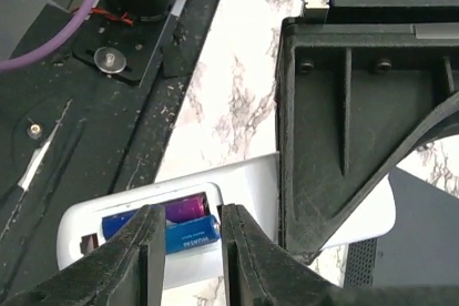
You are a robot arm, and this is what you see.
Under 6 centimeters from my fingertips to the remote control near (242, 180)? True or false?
True.
